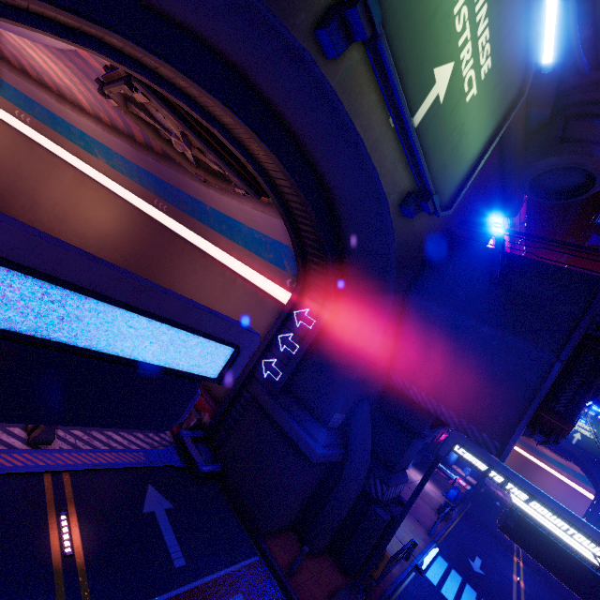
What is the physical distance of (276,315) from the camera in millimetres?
16047

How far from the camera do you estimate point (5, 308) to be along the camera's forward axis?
242 centimetres

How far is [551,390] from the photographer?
1032 cm

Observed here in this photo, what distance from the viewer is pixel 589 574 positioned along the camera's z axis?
770 centimetres

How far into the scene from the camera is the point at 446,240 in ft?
38.1

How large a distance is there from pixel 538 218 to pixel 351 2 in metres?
77.1

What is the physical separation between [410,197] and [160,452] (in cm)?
1331

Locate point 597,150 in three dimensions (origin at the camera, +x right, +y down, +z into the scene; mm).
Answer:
(9883, -4965, 9961)

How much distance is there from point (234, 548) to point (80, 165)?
29.2 metres

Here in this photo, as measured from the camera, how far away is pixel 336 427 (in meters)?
12.4

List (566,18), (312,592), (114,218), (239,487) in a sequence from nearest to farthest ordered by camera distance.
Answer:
1. (566,18)
2. (312,592)
3. (239,487)
4. (114,218)

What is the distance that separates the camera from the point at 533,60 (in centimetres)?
918

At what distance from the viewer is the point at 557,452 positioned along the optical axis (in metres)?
48.6

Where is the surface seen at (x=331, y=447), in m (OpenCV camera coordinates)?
(1.23, 5.78, 11.74)

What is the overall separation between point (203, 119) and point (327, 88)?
466 cm

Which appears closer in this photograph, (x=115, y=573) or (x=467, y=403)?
(x=115, y=573)

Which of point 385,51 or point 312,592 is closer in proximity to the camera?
point 385,51

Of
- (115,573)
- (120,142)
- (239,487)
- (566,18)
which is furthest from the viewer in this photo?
(120,142)

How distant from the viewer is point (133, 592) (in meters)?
7.39

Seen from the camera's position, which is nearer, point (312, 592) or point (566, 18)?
point (566, 18)

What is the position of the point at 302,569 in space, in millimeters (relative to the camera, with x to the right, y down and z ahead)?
(85, 9771, 10875)

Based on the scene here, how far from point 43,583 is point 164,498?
4026 millimetres

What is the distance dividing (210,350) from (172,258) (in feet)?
63.8
